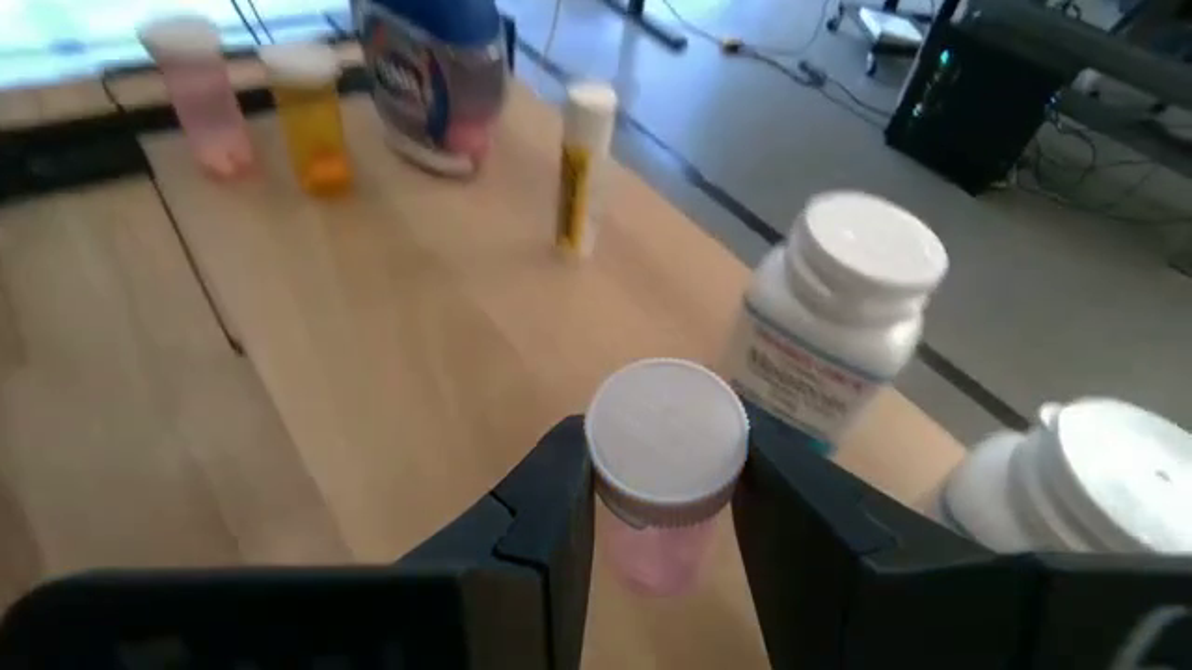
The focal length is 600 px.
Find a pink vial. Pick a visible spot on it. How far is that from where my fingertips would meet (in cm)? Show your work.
Where the fingertips would meet: at (666, 436), depth ≈ 10.9 cm
Pink vial: at (179, 38), depth ≈ 22.5 cm
Ahead = object depth - fingertip depth = 22.5 - 10.9 = 11.6 cm
Right of the fingertips ≈ -17.3 cm
Down from the fingertips ≈ -13.0 cm
Straight-line distance = √(ahead² + right² + down²) = √(11.6² + (-17.3)² + (-13.0)²) = 24.6 cm
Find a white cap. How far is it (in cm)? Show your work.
Pixel: (667, 421)
Edges: (666, 360), (666, 525)
Apparent size = 525 - 360 = 165 px
True size ≈ 2.7 cm
Distance from the camera = focal length · true size / apparent size = 600 · 2.7 / 165 = 9.8 cm
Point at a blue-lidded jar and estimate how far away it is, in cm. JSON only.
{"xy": [433, 40], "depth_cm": 23.5}
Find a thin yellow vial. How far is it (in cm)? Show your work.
Pixel: (300, 64)
Edges: (294, 43), (338, 194)
Apparent size = √((338 - 294)² + (194 - 43)²) = 157 px
True size ≈ 6.1 cm
Distance from the camera = focal length · true size / apparent size = 600 · 6.1 / 157 = 23.3 cm
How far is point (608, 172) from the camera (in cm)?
30.9
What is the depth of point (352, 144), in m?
0.300
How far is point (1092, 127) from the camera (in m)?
2.345
